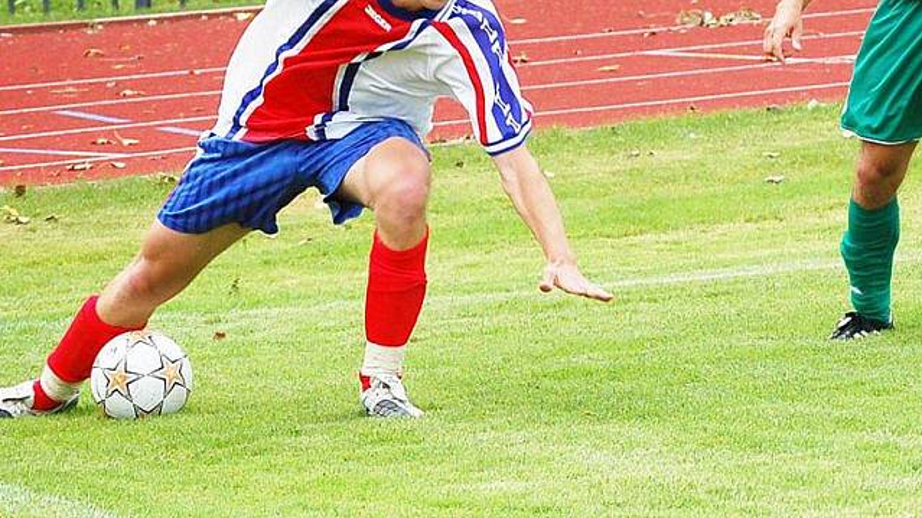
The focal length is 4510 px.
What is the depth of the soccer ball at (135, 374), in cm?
1300.0
